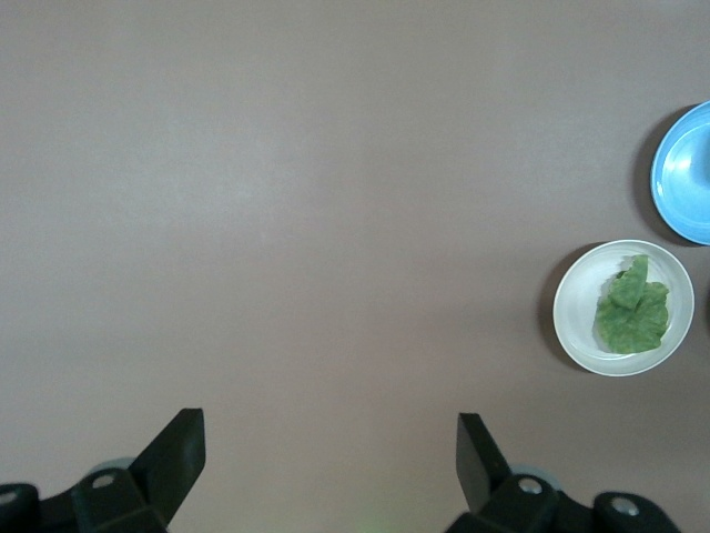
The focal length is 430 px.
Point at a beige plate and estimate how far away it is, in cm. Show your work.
Position in the image: (577, 300)
Edges: (624, 240), (624, 375)
Size in pixels = 375 - 240 = 135 px
Actual size ≈ 19.7 cm
Depth = focal length · actual size / size in pixels = 430 · 19.7 / 135 = 62.7 cm
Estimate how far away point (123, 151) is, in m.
0.61
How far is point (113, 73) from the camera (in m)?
0.59
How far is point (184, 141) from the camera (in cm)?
60.3
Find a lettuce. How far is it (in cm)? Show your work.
Position in the image: (632, 315)
Edges: (631, 261), (631, 353)
Size in pixels = 353 - 261 = 92 px
Actual size ≈ 13.4 cm
Depth = focal length · actual size / size in pixels = 430 · 13.4 / 92 = 62.6 cm
